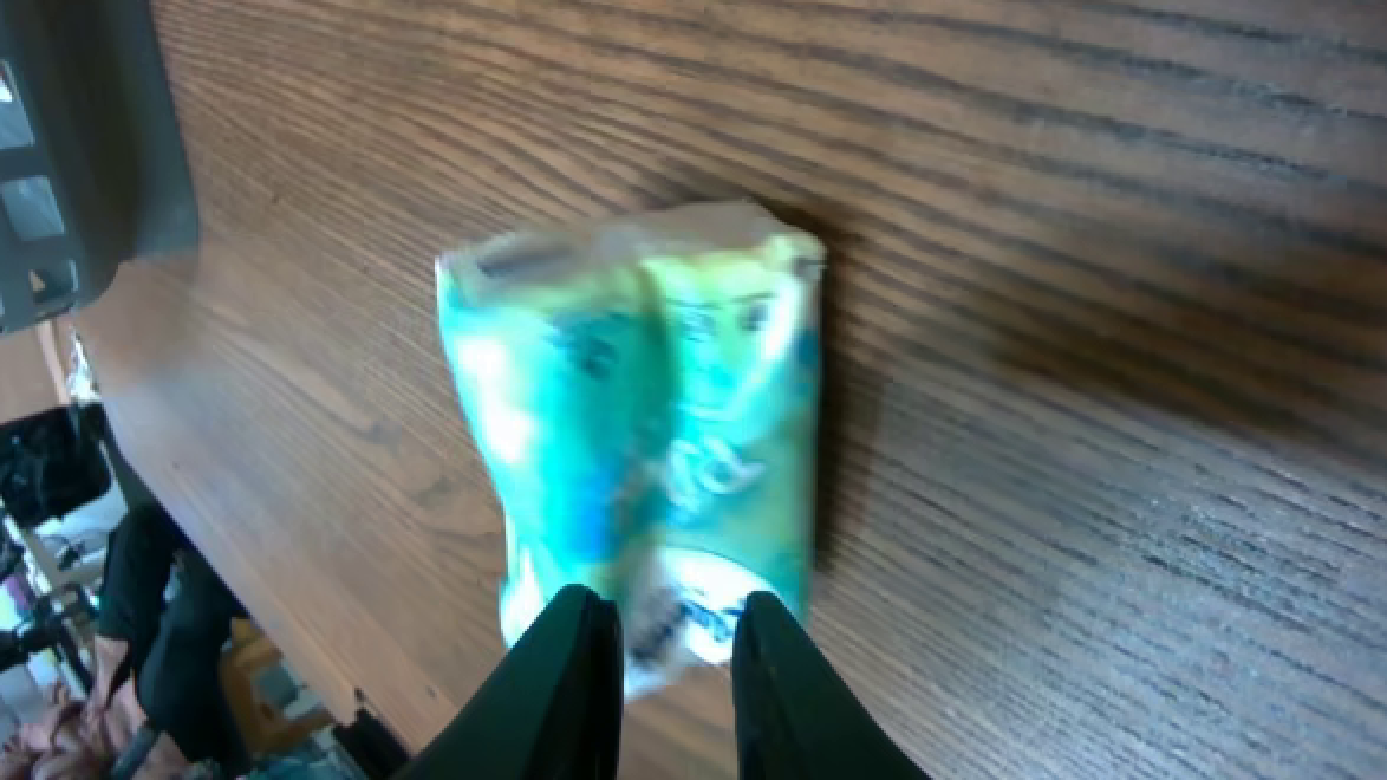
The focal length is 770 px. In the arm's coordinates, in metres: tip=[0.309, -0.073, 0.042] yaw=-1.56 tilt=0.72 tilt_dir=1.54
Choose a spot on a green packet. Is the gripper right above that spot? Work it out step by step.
Green packet: at (632, 322)
Going straight down, the gripper lands at: (854, 469)
Error right in the picture ≈ -0.022 m
Error up in the picture ≈ 0.030 m
Picture right, in the arm's axes = (cos(yaw), sin(yaw)) = (cos(-1.56), sin(-1.56)) = (0.011, -1.000)
Picture up, in the arm's axes = (-sin(yaw), cos(yaw)) = (1.000, 0.011)
Move = error right × picture right + error up × picture up = -0.022 × (0.011, -1.000) + 0.030 × (1.000, 0.011) = (0.030, 0.022) m
Target = tip + move = (0.309, -0.073) + (0.030, 0.022) = (0.339, -0.051) m
Length of the move = √(0.030² + 0.022²) = 0.037 m
Lined up (within 0.02 m)? 0.037 ≥ 0.02, so no
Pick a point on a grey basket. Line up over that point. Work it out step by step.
Grey basket: at (48, 185)
Going straight down, the gripper lands at: (854, 469)
Error right in the picture ≈ -0.274 m
Error up in the picture ≈ 0.015 m
Picture right, in the arm's axes = (cos(yaw), sin(yaw)) = (cos(-1.56), sin(-1.56)) = (0.011, -1.000)
Picture up, in the arm's axes = (-sin(yaw), cos(yaw)) = (1.000, 0.011)
Move = error right × picture right + error up × picture up = -0.274 × (0.011, -1.000) + 0.015 × (1.000, 0.011) = (0.012, 0.274) m
Target = tip + move = (0.309, -0.073) + (0.012, 0.274) = (0.321, 0.201) m
Length of the move = √(0.012² + 0.274²) = 0.274 m
Lined up already (within 0.02 m)? 0.274 ≥ 0.02, so no
